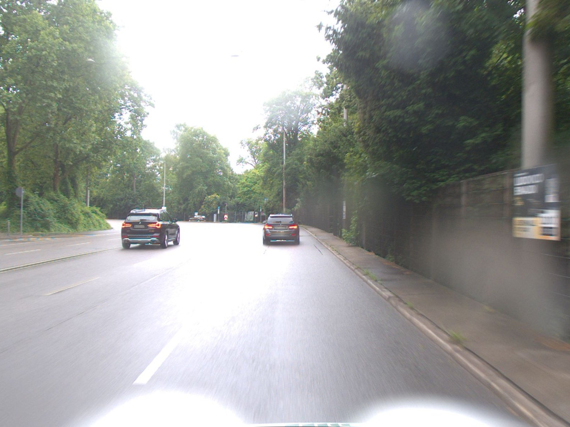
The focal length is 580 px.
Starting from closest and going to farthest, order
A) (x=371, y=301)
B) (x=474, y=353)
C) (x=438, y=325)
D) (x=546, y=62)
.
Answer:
(x=474, y=353), (x=438, y=325), (x=546, y=62), (x=371, y=301)

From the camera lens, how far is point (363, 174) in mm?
16396

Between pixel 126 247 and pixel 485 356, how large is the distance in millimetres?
20853

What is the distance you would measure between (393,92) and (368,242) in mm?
11089

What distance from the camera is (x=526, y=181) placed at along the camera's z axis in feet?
24.2

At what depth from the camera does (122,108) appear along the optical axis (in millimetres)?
59345

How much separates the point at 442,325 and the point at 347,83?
7277mm

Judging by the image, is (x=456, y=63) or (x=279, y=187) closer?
(x=456, y=63)

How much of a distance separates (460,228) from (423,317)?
110 inches

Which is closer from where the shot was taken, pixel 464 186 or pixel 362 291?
pixel 464 186

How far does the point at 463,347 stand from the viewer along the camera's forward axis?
20.5 ft

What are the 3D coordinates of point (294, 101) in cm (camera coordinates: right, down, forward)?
(125, -1411, 7617)

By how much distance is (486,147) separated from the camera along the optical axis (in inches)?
441

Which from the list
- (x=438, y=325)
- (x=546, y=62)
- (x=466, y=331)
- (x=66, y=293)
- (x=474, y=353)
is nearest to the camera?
(x=474, y=353)

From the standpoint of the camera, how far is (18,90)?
40374 millimetres

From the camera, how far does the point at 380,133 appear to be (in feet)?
38.8

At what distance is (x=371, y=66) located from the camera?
11282mm

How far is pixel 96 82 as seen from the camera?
48203 mm

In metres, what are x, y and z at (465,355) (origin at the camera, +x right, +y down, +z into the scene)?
(1.89, 1.42, 5.99)

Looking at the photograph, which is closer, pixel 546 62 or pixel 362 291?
pixel 546 62

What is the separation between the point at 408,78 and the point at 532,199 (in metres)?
4.86

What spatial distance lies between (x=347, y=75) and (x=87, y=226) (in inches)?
1888

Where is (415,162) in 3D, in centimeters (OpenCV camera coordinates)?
(283, -106, 1235)
